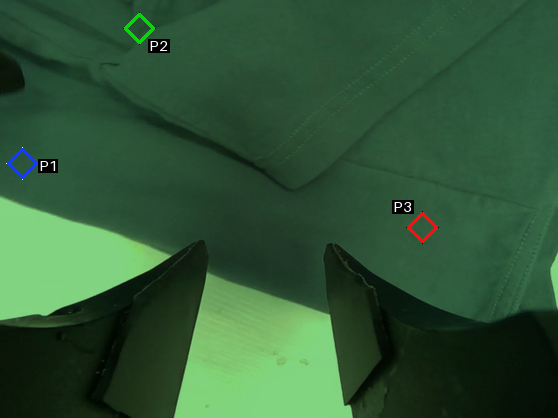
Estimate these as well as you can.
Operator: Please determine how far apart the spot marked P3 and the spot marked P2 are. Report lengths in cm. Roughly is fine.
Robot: 17 cm.
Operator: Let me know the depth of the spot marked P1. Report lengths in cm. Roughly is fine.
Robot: 19 cm.
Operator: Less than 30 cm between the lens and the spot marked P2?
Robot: Yes.
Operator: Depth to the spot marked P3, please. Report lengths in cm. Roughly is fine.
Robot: 18 cm.
